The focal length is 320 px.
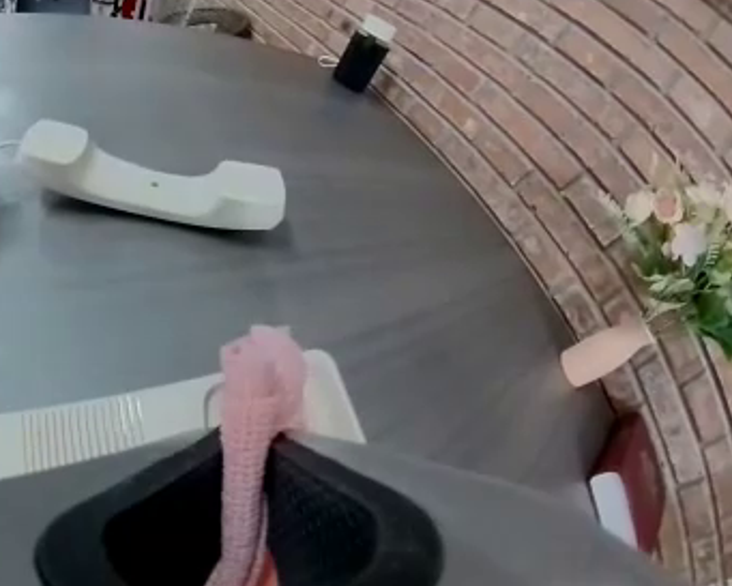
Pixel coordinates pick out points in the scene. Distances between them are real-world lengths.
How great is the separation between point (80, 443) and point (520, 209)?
684 mm

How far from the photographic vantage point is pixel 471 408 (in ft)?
1.014

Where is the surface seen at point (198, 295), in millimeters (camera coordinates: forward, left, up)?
(197, 112, -3)

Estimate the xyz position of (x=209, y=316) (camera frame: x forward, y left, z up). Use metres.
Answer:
(0.195, 0.101, -0.017)

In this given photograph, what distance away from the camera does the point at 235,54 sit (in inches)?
18.14

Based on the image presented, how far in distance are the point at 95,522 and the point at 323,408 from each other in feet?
0.334

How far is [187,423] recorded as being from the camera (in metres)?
0.109

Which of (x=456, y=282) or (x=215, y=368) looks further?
(x=456, y=282)

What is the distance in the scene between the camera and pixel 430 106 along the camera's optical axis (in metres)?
0.665

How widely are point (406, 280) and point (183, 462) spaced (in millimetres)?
302

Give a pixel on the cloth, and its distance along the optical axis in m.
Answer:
[254, 436], 0.087 m

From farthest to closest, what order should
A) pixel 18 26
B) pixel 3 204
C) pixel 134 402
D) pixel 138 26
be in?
pixel 138 26, pixel 18 26, pixel 3 204, pixel 134 402

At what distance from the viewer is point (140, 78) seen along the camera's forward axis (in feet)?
0.926

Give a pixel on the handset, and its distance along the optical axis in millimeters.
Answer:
(157,179), 200 millimeters

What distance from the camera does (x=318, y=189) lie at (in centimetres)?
35.1

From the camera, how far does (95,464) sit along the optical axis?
5.5 centimetres

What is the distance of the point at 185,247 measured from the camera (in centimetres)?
20.9

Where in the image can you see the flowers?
(694, 252)

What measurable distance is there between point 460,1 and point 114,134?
0.720 m

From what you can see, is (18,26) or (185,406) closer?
(185,406)
